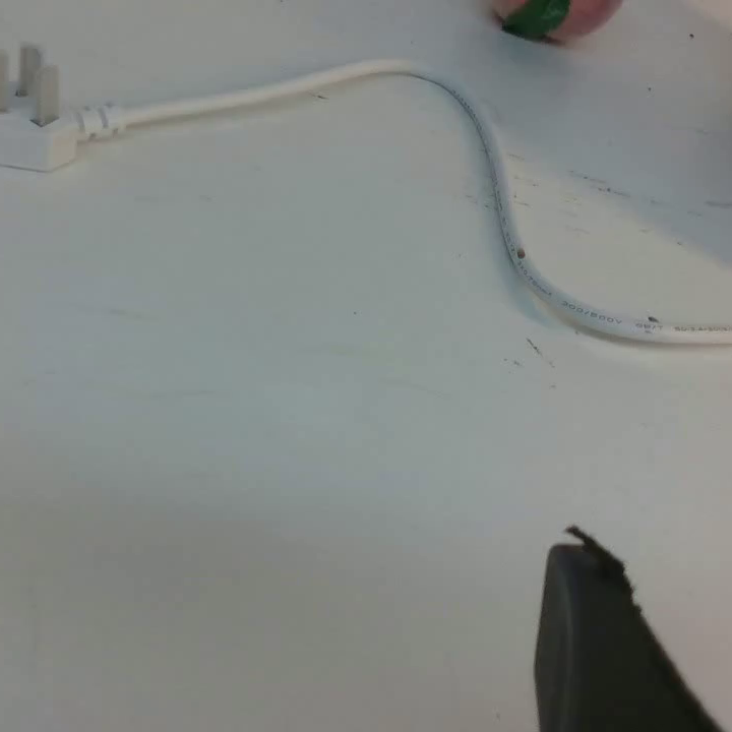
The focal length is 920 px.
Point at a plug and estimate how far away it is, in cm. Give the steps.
Position in the image: (19, 133)
Edges: (32, 169), (46, 65)
Size in pixels = √((46 - 32)² + (169 - 65)²) = 105 px
True size ≈ 3.6 cm
Depth = focal length × true size / size in pixels = 920 × 3.6 / 105 = 31.5 cm
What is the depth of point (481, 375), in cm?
30.1
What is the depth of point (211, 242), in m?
0.30
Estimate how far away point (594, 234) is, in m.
0.39
